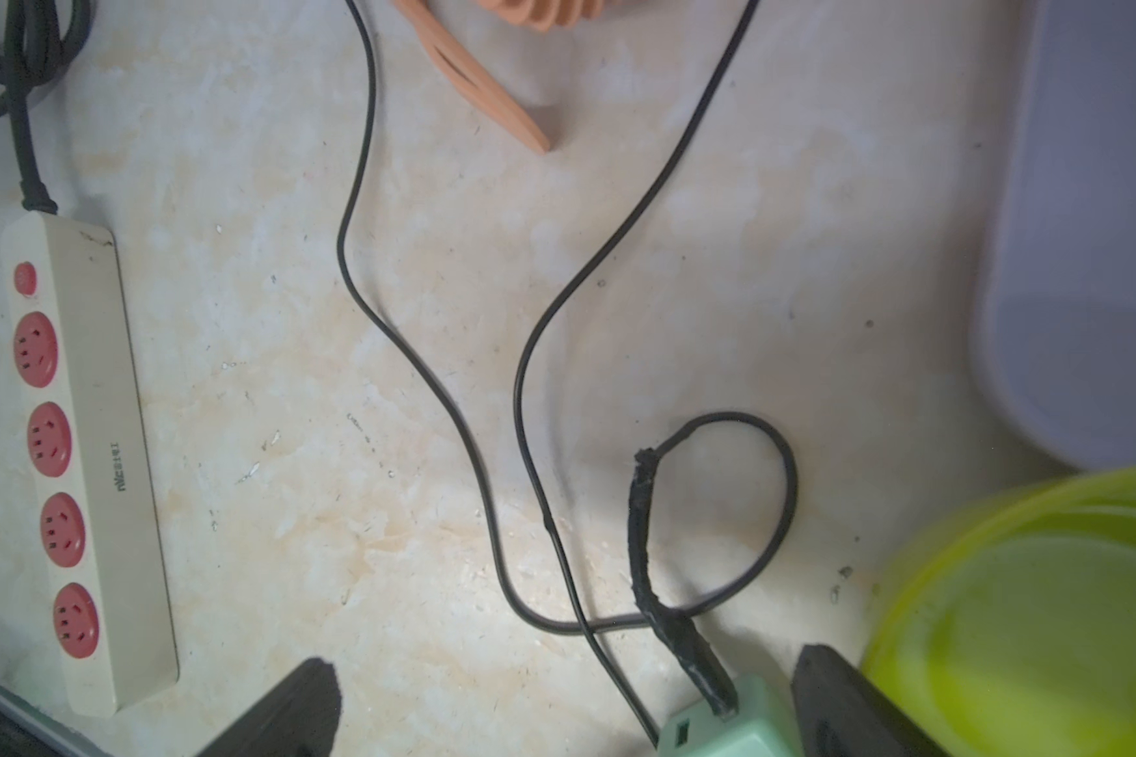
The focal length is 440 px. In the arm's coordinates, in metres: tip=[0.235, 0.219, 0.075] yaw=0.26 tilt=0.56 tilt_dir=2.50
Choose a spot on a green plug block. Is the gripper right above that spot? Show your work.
Green plug block: pixel (723, 739)
Going straight down, the gripper lands at: (613, 563)
Offset right in the picture ≈ 0.038 m
Offset up in the picture ≈ -0.036 m
Picture right, in the arm's axes = (cos(yaw), sin(yaw)) = (cos(0.26), sin(0.26)) = (0.966, 0.257)
Picture up, in the arm's axes = (-sin(yaw), cos(yaw)) = (-0.257, 0.966)
Move = offset right · picture right + offset up · picture up = 0.038 · (0.966, 0.257) + (-0.036) · (-0.257, 0.966) = (0.046, -0.025) m
Target = tip + move = (0.235, 0.219) + (0.046, -0.025) = (0.281, 0.194) m
Length of the move = √(0.046² + (-0.025)²) = 0.052 m
Lined up (within 0.02 m)? 0.052 ≥ 0.02, so no
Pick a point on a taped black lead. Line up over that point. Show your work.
Taped black lead: pixel (639, 534)
Going straight down, the gripper lands at: (613, 563)
Offset right in the picture ≈ 0.012 m
Offset up in the picture ≈ 0.015 m
Picture right, in the arm's axes = (cos(yaw), sin(yaw)) = (cos(0.26), sin(0.26)) = (0.966, 0.257)
Picture up, in the arm's axes = (-sin(yaw), cos(yaw)) = (-0.257, 0.966)
Move = offset right · picture right + offset up · picture up = 0.012 · (0.966, 0.257) + 0.015 · (-0.257, 0.966) = (0.008, 0.018) m
Target = tip + move = (0.235, 0.219) + (0.008, 0.018) = (0.243, 0.237) m
Length of the move = √(0.008² + 0.018²) = 0.01970 m
Lined up already (within 0.02 m)? 0.01970 < 0.02, so yes
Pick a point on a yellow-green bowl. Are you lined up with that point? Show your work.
Yellow-green bowl: pixel (1032, 622)
Going straight down, the gripper lands at: (613, 563)
Offset right in the picture ≈ 0.109 m
Offset up in the picture ≈ 0.004 m
Picture right, in the arm's axes = (cos(yaw), sin(yaw)) = (cos(0.26), sin(0.26)) = (0.966, 0.257)
Picture up, in the arm's axes = (-sin(yaw), cos(yaw)) = (-0.257, 0.966)
Move = offset right · picture right + offset up · picture up = 0.109 · (0.966, 0.257) + 0.004 · (-0.257, 0.966) = (0.104, 0.032) m
Target = tip + move = (0.235, 0.219) + (0.104, 0.032) = (0.339, 0.251) m
Length of the move = √(0.104² + 0.032²) = 0.109 m
Lined up (within 0.02 m)? 0.109 ≥ 0.02, so no
